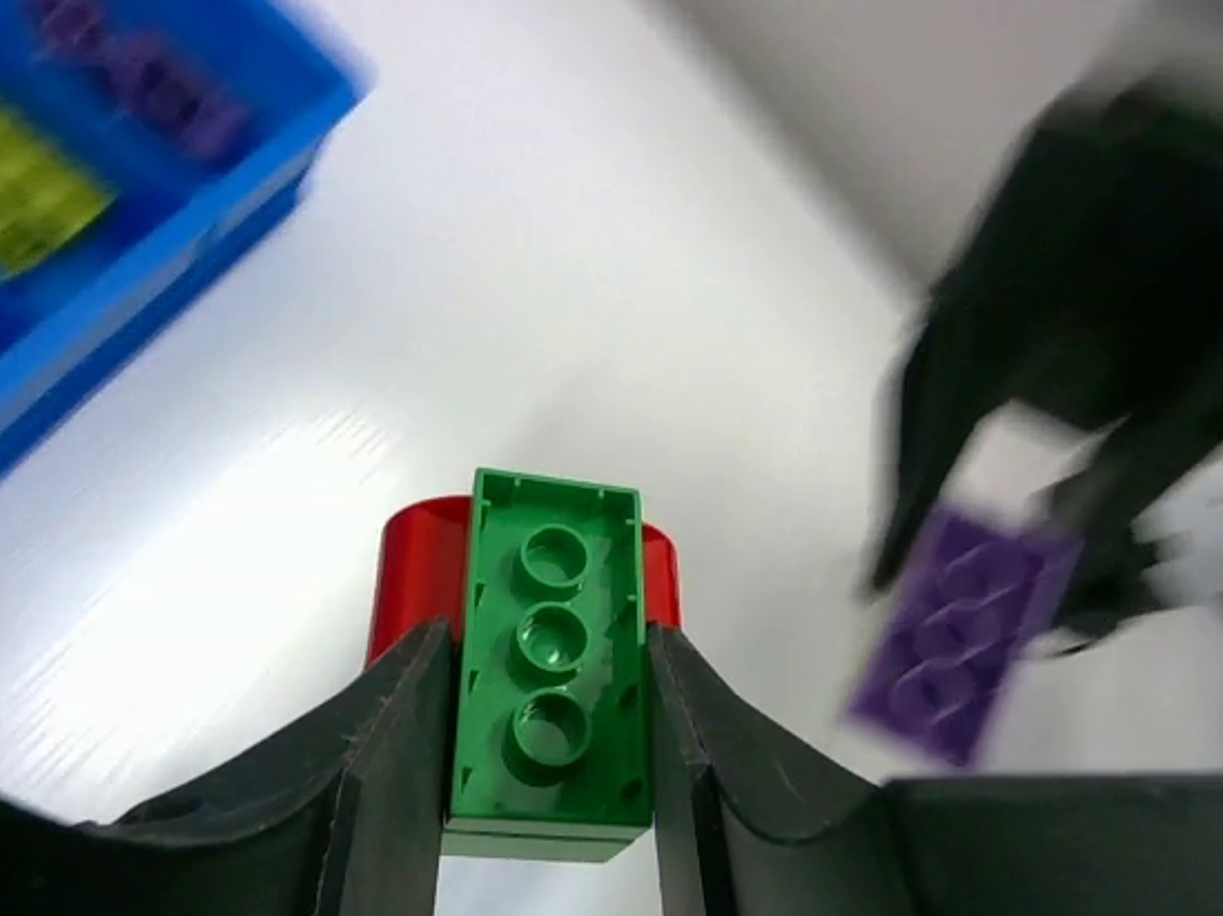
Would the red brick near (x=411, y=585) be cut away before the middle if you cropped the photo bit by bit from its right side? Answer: no
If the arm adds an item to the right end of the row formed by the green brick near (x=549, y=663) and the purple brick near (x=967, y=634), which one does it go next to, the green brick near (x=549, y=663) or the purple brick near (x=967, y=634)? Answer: the purple brick
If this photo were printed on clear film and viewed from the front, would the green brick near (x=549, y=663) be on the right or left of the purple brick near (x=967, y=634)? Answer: left
